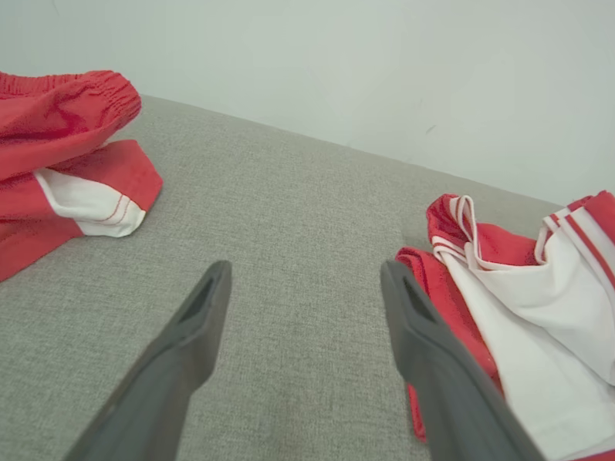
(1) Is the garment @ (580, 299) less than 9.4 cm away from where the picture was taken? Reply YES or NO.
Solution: NO
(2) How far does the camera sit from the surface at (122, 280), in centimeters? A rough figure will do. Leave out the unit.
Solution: 19
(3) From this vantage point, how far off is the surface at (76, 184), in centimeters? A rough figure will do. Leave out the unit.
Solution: 20
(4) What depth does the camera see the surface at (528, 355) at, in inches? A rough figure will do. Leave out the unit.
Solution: 8
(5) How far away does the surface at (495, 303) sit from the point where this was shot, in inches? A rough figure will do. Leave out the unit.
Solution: 8
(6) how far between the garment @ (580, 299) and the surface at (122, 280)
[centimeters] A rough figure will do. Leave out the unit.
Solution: 25
